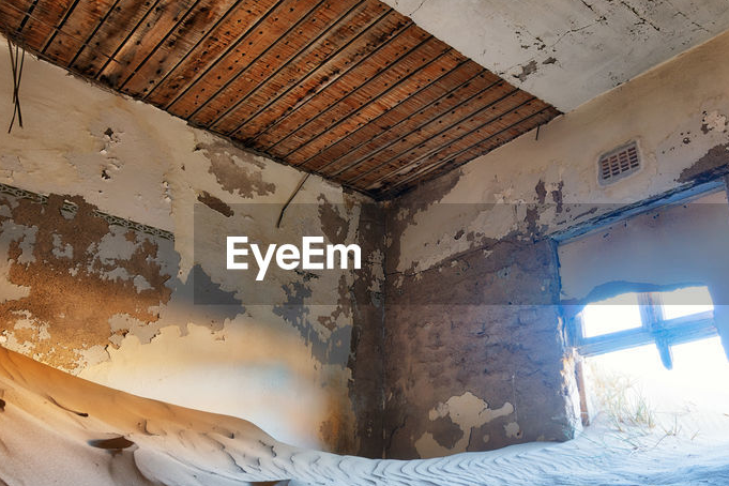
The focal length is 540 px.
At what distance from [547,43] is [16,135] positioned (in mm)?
3492

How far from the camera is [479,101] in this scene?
4.16m

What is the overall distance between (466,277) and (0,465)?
11.8ft

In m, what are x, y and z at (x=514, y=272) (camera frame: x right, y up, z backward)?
(1.20, -0.24, -4.18)

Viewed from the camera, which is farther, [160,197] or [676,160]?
[160,197]

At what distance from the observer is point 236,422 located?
343 centimetres

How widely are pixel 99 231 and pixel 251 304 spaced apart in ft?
3.89

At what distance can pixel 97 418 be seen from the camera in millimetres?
2543

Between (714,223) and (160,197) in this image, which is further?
(160,197)

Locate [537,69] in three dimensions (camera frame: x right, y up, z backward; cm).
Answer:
(124, 122, -377)

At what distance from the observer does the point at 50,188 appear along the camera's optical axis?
12.0ft

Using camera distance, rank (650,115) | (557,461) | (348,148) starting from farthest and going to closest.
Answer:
(348,148) → (650,115) → (557,461)

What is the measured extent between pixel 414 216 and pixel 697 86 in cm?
259

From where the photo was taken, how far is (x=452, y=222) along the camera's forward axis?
4847 millimetres

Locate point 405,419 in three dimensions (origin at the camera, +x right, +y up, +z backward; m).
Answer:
(0.37, -1.50, -4.55)

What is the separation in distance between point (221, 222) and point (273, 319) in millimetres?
879

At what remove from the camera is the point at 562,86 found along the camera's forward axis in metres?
3.94

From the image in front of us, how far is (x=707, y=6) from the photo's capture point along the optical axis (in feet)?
10.4

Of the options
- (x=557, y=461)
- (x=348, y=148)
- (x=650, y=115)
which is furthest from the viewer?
(x=348, y=148)

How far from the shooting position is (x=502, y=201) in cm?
449

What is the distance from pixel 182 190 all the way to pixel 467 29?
2393 millimetres

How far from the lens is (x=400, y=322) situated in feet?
16.1
